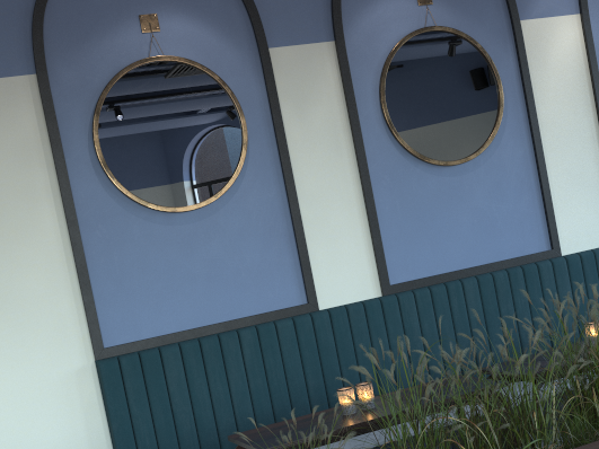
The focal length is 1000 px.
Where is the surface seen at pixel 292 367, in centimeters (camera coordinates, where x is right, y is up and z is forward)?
(-4, -81, 563)

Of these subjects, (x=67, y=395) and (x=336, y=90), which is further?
(x=336, y=90)

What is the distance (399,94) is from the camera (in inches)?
239

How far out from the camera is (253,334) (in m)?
5.56

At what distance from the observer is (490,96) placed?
248 inches

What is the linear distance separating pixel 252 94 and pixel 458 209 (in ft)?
4.81

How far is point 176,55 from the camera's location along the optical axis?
561cm

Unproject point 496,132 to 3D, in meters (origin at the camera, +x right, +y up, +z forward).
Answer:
(1.24, 0.58, 6.28)

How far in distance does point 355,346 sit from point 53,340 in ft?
5.56

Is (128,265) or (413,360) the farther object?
(413,360)

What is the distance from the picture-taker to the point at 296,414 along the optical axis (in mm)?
5613

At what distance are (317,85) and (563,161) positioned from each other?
69.1 inches

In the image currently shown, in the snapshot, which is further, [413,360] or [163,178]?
[413,360]

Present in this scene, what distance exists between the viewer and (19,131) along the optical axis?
529 centimetres

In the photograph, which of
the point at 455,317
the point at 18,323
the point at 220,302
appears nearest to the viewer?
the point at 18,323

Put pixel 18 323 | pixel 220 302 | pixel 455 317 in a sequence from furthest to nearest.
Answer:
1. pixel 455 317
2. pixel 220 302
3. pixel 18 323

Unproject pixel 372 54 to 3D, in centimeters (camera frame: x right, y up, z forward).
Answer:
(44, 101, 604)

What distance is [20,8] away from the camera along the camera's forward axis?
17.5ft

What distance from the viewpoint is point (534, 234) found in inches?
250

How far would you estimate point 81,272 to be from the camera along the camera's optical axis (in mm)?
5313

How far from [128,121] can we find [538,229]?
2.67 meters

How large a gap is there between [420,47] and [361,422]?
272 centimetres

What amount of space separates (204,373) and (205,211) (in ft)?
2.95
